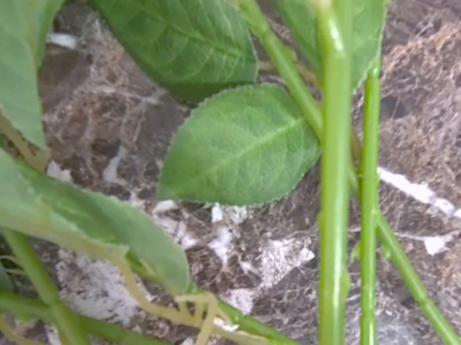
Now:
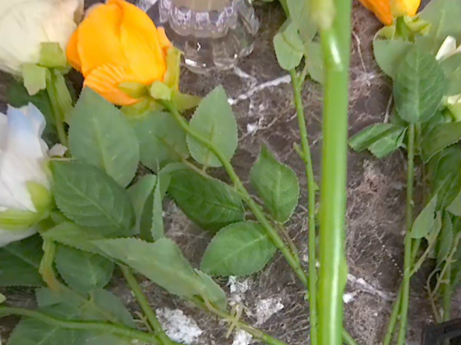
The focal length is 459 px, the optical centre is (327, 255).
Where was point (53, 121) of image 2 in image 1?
out of view
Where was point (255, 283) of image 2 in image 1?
[263, 208]
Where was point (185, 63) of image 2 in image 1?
out of view
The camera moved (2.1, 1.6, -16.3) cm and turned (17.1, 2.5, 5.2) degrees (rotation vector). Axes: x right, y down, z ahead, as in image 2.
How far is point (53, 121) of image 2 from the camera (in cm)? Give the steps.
In image 1: out of view, so can't triangulate
Estimated depth: about 30.8 cm
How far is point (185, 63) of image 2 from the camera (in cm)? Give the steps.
In image 1: out of view, so can't triangulate
Estimated depth: about 35.4 cm
